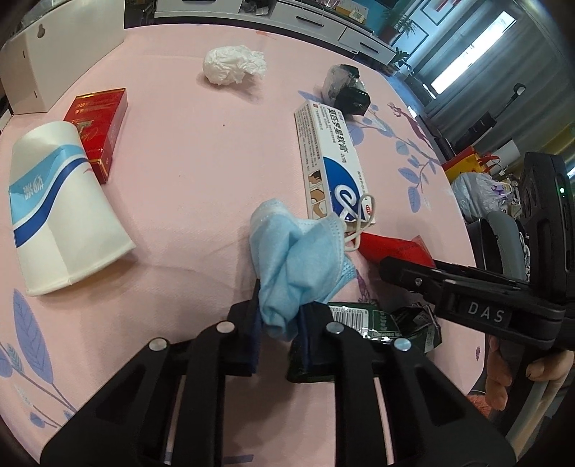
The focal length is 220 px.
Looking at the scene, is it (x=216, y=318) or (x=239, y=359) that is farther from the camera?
(x=216, y=318)

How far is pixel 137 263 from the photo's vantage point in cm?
11.4

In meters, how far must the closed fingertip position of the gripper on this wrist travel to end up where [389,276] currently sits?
0.081

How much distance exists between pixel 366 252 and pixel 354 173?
2.60 inches

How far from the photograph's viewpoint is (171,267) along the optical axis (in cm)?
12.2

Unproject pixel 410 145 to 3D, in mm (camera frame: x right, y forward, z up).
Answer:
(213, 291, 138)

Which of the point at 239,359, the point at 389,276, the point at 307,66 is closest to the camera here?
the point at 239,359

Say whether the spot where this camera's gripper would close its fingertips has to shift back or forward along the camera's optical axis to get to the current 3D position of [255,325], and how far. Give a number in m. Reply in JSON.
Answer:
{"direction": "back", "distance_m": 0.049}

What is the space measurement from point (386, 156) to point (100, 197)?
0.949 feet

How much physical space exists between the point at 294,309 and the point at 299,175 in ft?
0.393

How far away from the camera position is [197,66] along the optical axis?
0.195 metres

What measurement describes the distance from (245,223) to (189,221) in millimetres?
38

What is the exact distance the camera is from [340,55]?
35.7cm

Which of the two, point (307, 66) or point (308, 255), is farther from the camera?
point (307, 66)

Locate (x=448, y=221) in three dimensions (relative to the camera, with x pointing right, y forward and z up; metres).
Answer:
(0.251, 0.258, 0.014)

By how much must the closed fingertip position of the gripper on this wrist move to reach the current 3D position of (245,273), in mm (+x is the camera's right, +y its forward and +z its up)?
(-21, 6, 8)

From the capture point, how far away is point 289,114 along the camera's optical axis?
0.208 m

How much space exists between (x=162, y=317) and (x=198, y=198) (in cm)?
8.1

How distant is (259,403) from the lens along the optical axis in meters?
0.107

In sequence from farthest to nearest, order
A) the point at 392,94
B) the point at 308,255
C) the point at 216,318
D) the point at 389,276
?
the point at 392,94, the point at 389,276, the point at 216,318, the point at 308,255

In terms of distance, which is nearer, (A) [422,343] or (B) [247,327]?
(B) [247,327]

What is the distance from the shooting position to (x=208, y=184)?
149mm

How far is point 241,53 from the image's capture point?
167 mm

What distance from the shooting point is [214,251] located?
13.5cm

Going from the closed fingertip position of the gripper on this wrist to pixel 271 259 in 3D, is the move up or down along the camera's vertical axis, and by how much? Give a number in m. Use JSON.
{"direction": "up", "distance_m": 0.022}

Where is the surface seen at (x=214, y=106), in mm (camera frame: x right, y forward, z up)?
(-60, 179, 117)

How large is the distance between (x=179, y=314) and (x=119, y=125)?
15.9cm
